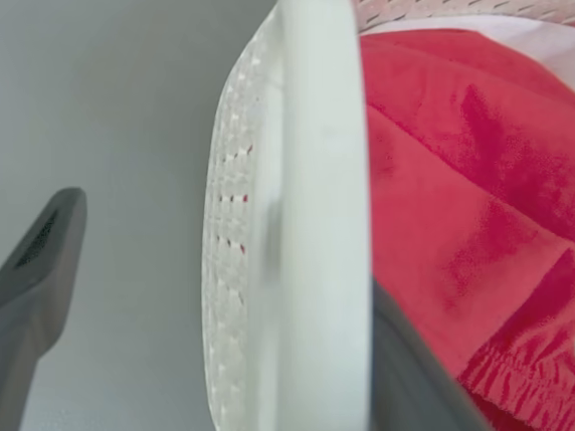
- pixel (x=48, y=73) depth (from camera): 18.9 cm
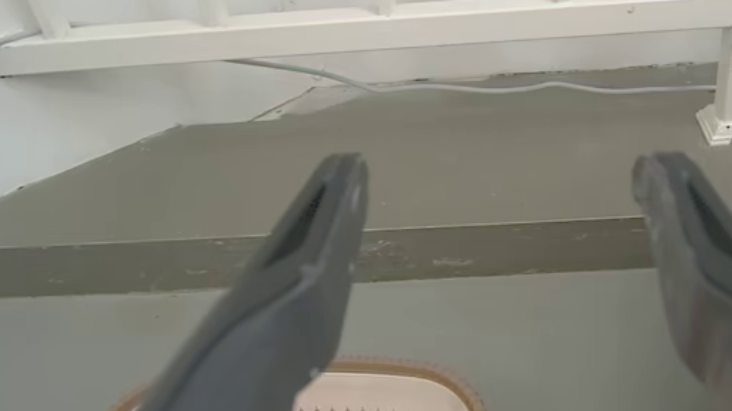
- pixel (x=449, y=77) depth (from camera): 100.9 cm
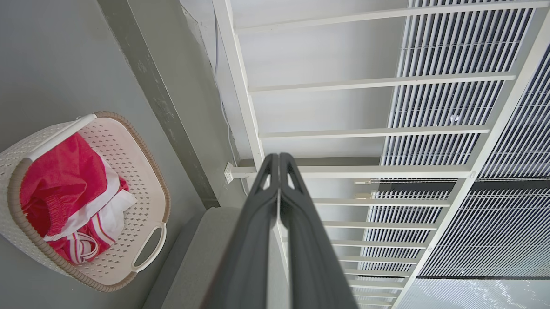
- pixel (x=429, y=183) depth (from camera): 103.4 cm
